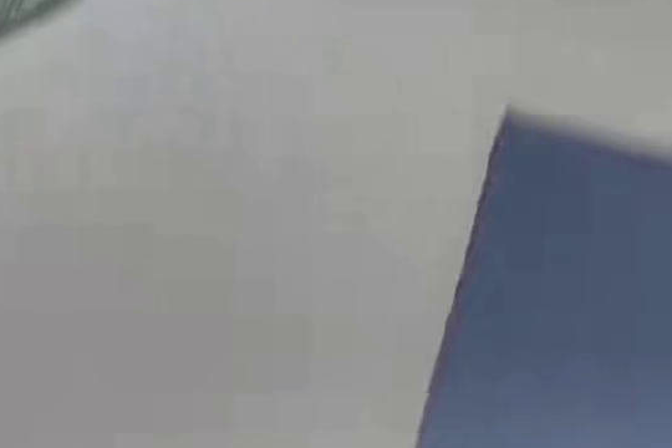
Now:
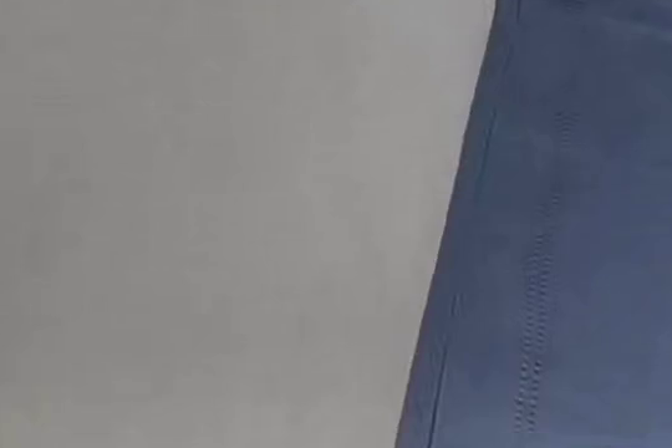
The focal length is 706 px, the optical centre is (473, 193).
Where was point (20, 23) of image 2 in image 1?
[190, 267]
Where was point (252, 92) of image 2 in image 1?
[334, 312]
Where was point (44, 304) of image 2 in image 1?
[238, 415]
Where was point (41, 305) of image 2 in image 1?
[236, 416]
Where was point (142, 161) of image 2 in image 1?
[281, 346]
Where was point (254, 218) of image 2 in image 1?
[343, 373]
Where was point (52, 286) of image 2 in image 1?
[241, 407]
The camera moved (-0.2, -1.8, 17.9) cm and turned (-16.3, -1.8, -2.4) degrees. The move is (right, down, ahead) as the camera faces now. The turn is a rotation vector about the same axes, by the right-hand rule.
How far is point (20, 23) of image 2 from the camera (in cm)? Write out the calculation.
Match in image 1: (190, 267)
Lens distortion: too large to triangulate
Depth by eye ≈ 18.8 cm
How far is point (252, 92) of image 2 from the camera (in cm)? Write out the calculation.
Match in image 1: (334, 312)
Lens distortion: too large to triangulate
Depth by eye ≈ 18.0 cm
